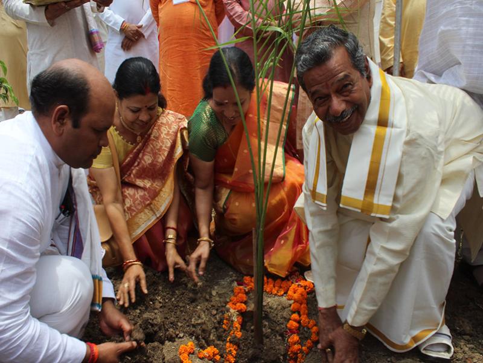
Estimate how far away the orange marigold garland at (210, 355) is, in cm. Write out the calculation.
Edge pixels: (197, 354), (219, 354)
True span ≈ 10.7 cm
Span in the image = 219 - 197 = 22 px
Focal length ≈ 470 px
Depth = focal length · true span / span in the image = 470 · 10.7 / 22 = 228.6 cm
